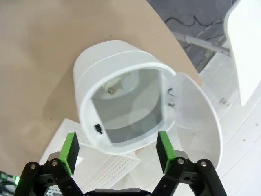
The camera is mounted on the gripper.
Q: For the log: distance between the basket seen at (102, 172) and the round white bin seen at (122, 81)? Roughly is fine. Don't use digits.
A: Thirty centimetres
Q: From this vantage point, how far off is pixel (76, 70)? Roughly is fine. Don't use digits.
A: Twenty-two centimetres
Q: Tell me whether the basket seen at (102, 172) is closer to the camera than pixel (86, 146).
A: No
